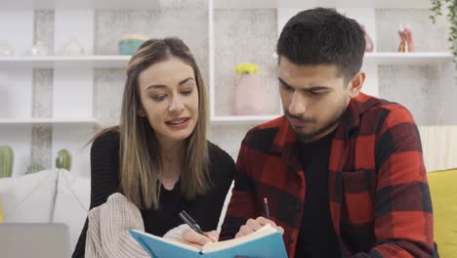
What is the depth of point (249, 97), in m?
2.789
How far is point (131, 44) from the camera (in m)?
2.748
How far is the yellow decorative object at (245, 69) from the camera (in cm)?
278.8
